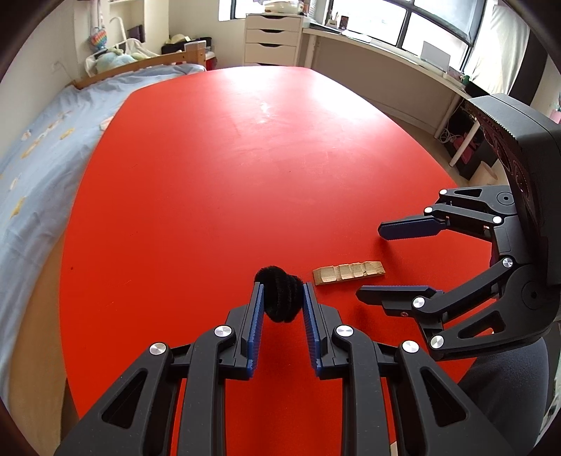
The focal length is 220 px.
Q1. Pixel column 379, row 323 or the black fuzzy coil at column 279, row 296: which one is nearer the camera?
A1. the black fuzzy coil at column 279, row 296

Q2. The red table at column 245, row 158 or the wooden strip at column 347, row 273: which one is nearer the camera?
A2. the wooden strip

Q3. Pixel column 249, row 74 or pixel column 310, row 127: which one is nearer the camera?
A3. pixel column 310, row 127

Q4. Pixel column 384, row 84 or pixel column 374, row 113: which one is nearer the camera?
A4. pixel column 374, row 113

